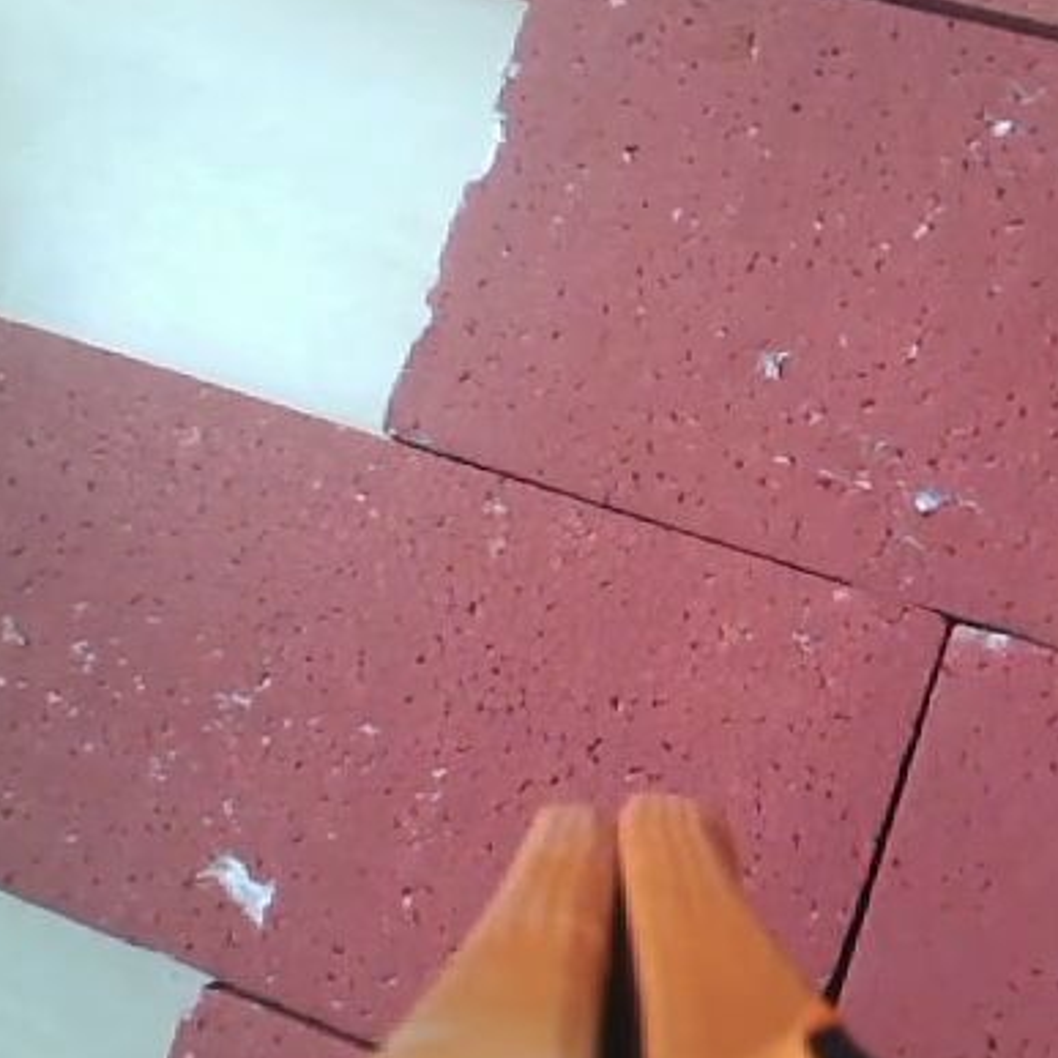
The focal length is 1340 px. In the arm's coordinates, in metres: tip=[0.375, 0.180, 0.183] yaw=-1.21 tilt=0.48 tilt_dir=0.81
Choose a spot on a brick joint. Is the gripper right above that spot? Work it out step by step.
Brick joint: at (900, 785)
Spot straight below the gripper: (779, 763)
Gap right in the image ~ 0.024 m
Gap up in the image ~ -0.004 m
Image right, in the arm's axes = (cos(yaw), sin(yaw)) = (cos(-1.21), sin(-1.21)) = (0.353, -0.936)
Image up, in the arm's axes = (-sin(yaw), cos(yaw)) = (0.936, 0.353)
Move = gap right * image right + gap up * image up = 0.024 * (0.353, -0.936) + (-0.004) * (0.936, 0.353) = (0.005, -0.024) m
New position = tip + move = (0.375, 0.180) + (0.005, -0.024) = (0.380, 0.156) m
Distance to move = sqrt(0.005**2 + (-0.024)**2) = 0.025 m
Lined up (within 0.02 m)? 0.025 >= 0.02, so no
